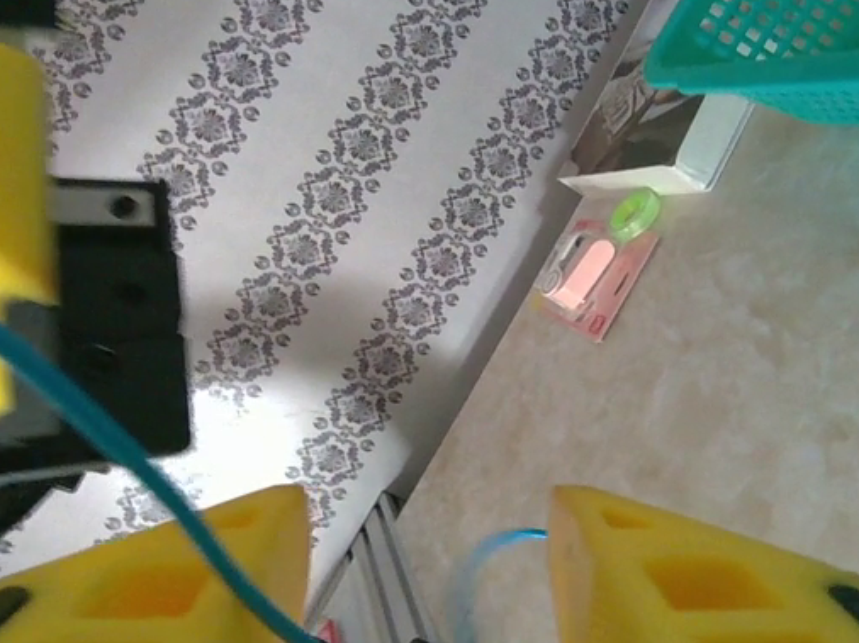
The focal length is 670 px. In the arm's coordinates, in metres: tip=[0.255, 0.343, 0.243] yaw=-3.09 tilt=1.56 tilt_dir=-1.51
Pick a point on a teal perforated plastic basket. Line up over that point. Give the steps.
Teal perforated plastic basket: pixel (824, 12)
Going straight down, the gripper lands at: (431, 518)
Offset right in the image ≈ 0.164 m
Offset up in the image ≈ 0.368 m
Image right, in the arm's axes = (cos(yaw), sin(yaw)) = (cos(-3.09), sin(-3.09)) = (-0.999, -0.052)
Image up, in the arm's axes = (-sin(yaw), cos(yaw)) = (0.052, -0.999)
Move = offset right × image right + offset up × image up = 0.164 × (-0.999, -0.052) + 0.368 × (0.052, -0.999) = (-0.145, -0.376) m
Goal = tip + move = (0.255, 0.343) + (-0.145, -0.376) = (0.110, -0.033) m
Length of the move = √((-0.145)² + (-0.376)²) = 0.403 m
Already lined up (within 0.02 m)? 0.403 ≥ 0.02, so no
